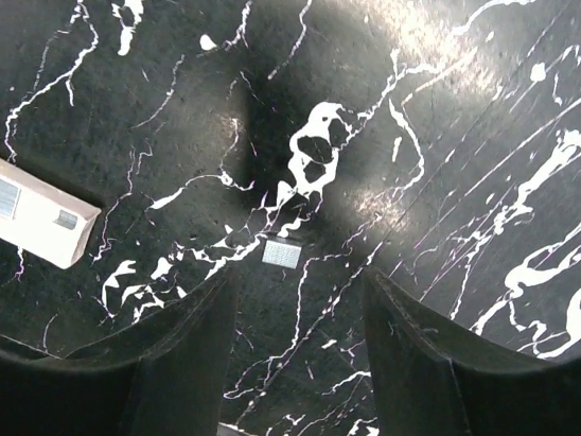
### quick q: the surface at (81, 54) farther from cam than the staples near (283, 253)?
nope

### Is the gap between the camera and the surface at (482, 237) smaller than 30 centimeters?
yep

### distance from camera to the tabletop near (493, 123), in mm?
About 178 millimeters from the camera.

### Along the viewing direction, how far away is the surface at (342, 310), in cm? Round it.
Roughly 22 centimeters.

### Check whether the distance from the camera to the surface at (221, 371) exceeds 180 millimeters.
nope

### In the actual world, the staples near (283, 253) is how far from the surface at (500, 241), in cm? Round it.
11 centimeters

